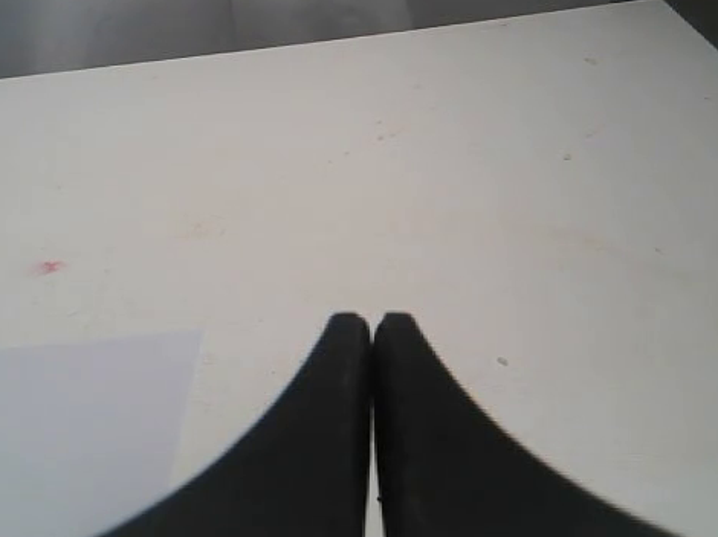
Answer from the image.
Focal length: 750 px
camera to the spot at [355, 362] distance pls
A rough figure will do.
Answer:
~10 centimeters.
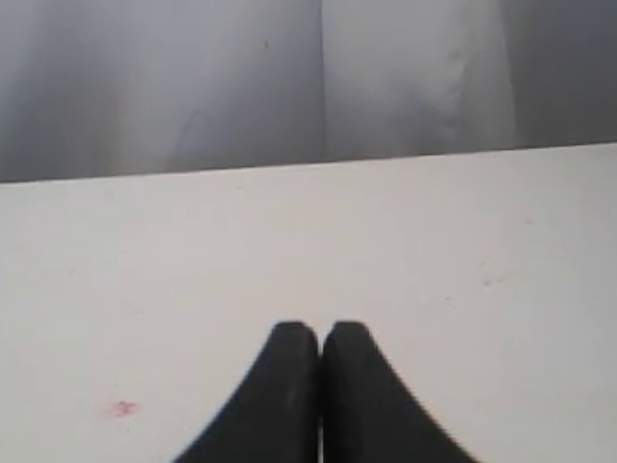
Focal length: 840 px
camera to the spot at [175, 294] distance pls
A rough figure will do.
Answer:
~54 centimeters.
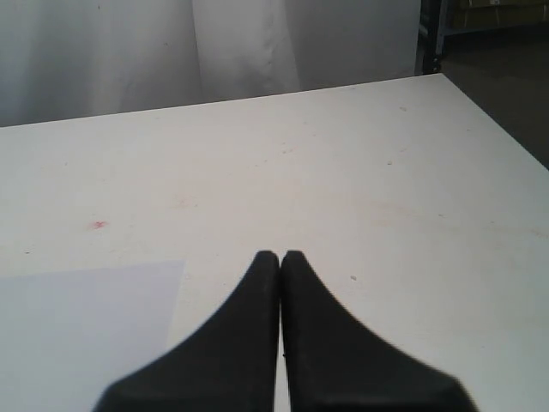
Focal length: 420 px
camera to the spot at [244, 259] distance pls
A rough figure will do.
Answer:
~38 centimeters.
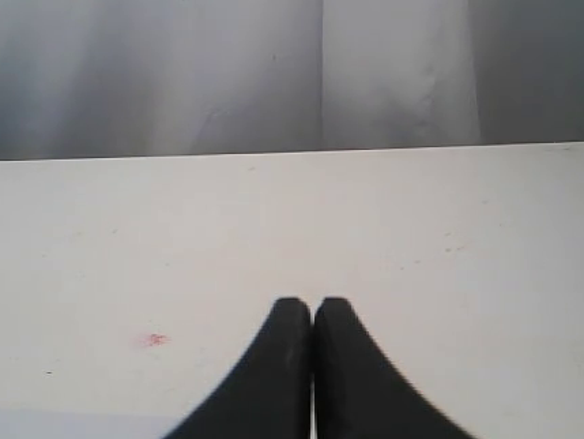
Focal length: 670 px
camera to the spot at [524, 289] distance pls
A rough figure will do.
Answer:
~47 centimeters.
